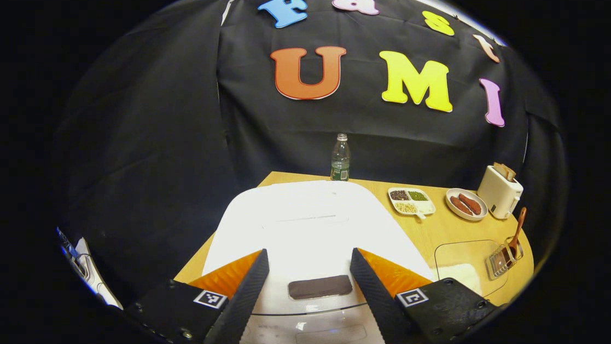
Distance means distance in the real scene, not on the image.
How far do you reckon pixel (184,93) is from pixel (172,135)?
Approx. 19.6 centimetres
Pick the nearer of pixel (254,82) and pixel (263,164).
Pixel (254,82)
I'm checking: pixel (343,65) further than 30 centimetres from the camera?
Yes
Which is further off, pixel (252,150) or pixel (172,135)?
Pixel (252,150)
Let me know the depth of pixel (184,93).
Approx. 50.1 centimetres
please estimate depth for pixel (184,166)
Approx. 58.9 centimetres
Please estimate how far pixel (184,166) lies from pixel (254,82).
Approx. 50.3 centimetres
